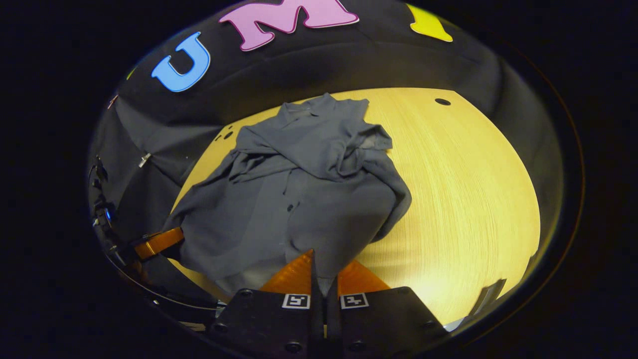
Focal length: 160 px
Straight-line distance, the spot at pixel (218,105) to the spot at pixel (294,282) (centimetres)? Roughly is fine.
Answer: about 79 cm
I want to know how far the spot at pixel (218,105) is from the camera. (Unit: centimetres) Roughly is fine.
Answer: about 54 cm
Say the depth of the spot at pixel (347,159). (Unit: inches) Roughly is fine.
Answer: about 11 in
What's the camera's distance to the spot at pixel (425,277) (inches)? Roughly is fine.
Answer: about 6 in
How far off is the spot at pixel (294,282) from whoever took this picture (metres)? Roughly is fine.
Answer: about 0.08 m
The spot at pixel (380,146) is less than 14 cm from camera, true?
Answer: no
